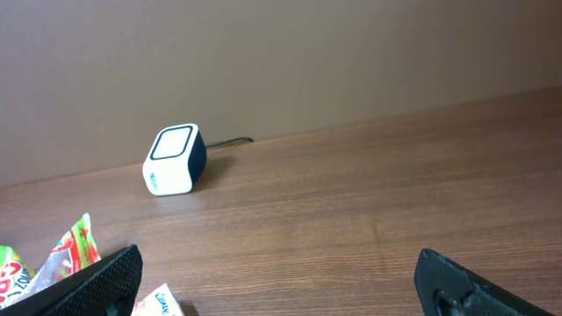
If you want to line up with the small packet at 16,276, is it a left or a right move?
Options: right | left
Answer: left
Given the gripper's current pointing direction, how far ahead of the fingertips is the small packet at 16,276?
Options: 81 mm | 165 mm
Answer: 165 mm
